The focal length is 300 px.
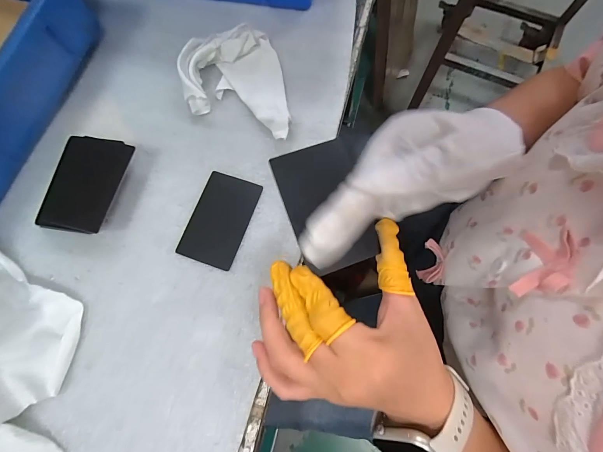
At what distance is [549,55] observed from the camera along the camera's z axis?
1.036m

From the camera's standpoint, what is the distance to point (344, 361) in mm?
166

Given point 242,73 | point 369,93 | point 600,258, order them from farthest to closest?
point 369,93 → point 242,73 → point 600,258

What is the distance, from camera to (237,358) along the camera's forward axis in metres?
0.246

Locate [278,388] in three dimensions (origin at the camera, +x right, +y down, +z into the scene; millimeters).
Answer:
(-14, 101, 189)

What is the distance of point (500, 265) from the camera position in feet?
0.724

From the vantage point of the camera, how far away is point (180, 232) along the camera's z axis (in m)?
0.277

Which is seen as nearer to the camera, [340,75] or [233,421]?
[233,421]

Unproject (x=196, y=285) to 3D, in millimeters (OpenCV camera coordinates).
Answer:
(-92, 52, 264)

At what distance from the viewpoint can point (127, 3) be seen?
13.95 inches

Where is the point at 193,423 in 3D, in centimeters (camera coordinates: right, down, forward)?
(-8.4, 15.3, 23.4)

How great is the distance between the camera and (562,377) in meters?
0.160

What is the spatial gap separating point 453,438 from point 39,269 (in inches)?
13.79

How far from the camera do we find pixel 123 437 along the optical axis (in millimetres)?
232

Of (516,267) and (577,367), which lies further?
(516,267)

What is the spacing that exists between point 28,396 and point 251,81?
0.331m

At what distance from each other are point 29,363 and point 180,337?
4.47 inches

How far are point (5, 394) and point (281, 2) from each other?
0.438 metres

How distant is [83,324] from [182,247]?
10.1cm

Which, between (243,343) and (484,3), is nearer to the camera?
(243,343)

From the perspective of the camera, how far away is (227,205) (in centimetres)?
28.3

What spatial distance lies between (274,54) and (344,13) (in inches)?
3.88

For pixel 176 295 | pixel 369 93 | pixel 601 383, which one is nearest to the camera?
pixel 601 383
